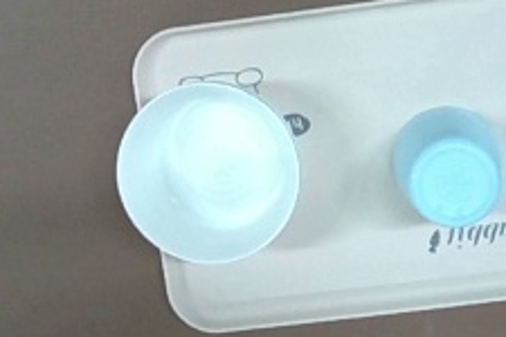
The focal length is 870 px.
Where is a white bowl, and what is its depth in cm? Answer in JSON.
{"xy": [208, 180], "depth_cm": 60.3}
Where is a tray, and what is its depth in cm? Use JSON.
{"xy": [354, 16], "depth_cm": 60.2}
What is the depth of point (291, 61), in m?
0.607
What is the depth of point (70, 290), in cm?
63.4
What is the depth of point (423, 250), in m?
0.618
